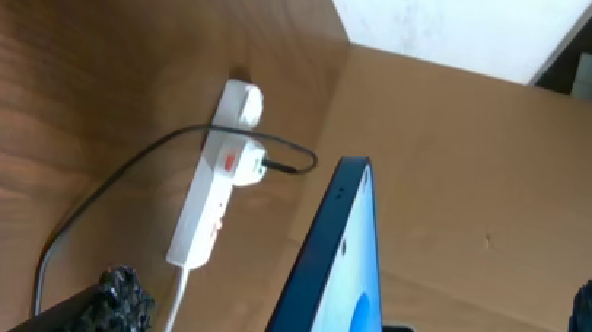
1. What's the range from the camera to point (165,35) (centimeters)? Round it. Format: JSON
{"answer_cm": 40}
2. Tell me the distance from the viewpoint to point (518,227). (in centimeters) Round it. Format: JSON
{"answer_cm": 79}
3. Checking: how far is point (235,0) from my camera right now (centimeters)? Round it. Format: JSON
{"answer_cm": 49}
4. Point (241,188) is how far from the camera (centimeters)? Round it. Format: JSON
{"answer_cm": 65}
5. Point (2,246): less than 70 centimeters from camera? Format: JSON
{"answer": true}
6. When you look at this photo, can you tell me which of the two, point (312,310) or point (353,92), is positioned farther away from the camera that took it? Format: JSON
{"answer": "point (353,92)"}
7. How far from point (165,35) is point (241,188) (centimeters)? Round it. Format: JSON
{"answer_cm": 29}
